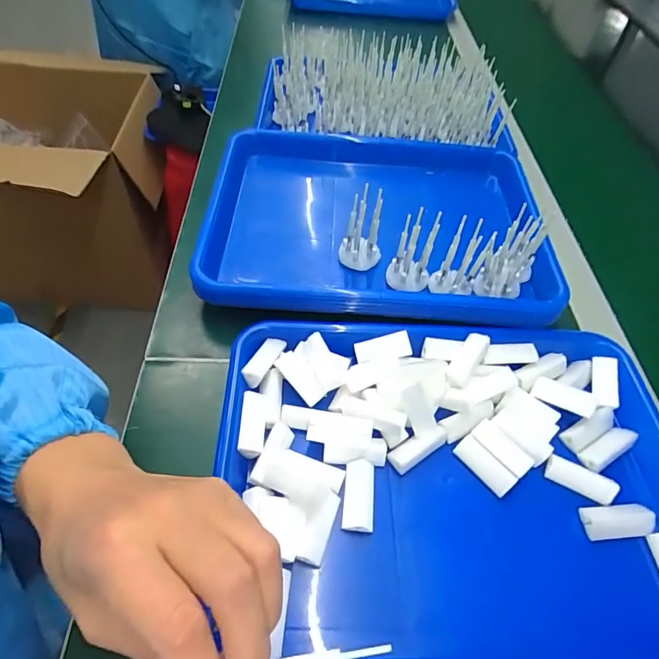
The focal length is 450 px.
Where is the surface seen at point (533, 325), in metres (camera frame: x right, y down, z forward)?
(0.176, -0.004, 0.391)

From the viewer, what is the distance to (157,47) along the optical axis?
119.0 centimetres

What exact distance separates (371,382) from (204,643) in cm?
21.9

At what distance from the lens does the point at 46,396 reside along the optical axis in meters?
0.26

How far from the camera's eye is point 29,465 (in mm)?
236

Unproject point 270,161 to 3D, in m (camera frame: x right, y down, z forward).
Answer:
(-0.069, -0.194, 0.525)

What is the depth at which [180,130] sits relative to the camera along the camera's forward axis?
1.01 metres

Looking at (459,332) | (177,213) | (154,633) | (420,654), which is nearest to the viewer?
(154,633)

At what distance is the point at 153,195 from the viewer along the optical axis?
3.456 feet

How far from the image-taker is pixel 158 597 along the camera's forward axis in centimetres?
16.3

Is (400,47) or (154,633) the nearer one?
(154,633)

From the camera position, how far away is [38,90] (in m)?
1.12

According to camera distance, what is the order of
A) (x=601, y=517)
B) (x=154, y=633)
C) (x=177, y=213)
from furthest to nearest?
(x=177, y=213) > (x=601, y=517) > (x=154, y=633)

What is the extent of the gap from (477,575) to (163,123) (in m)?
1.07

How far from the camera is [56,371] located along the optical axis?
279mm

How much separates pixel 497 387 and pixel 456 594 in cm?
15.2

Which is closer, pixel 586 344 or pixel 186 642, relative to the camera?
pixel 186 642

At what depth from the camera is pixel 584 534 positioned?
0.31m

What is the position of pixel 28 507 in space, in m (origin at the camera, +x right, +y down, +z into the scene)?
(-0.149, 0.088, 0.225)

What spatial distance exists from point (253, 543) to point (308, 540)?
0.369ft

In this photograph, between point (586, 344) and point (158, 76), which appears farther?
point (158, 76)

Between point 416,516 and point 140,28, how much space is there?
52.87 inches

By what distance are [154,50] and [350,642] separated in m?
1.39
